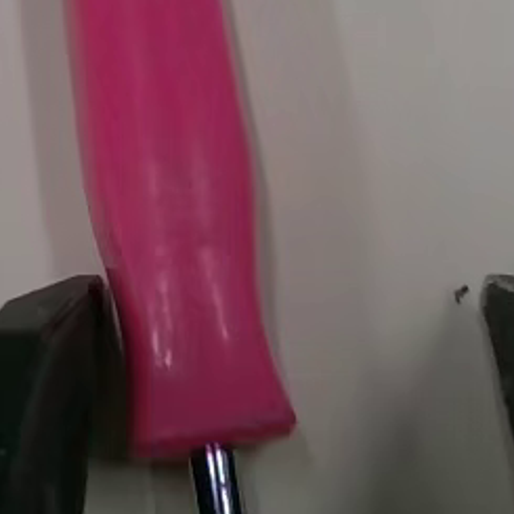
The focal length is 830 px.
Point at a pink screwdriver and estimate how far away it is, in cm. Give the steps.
Position in the image: (160, 179)
Edge pixels: (110, 279), (255, 254)
Apparent size = √((255 - 110)² + (279 - 254)²) = 147 px
Actual size ≈ 1.7 cm
Distance from the camera = focal length × actual size / apparent size = 830 × 1.7 / 147 = 9.6 cm
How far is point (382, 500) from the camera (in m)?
0.09
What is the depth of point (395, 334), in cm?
10.2
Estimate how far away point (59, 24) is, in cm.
11.8
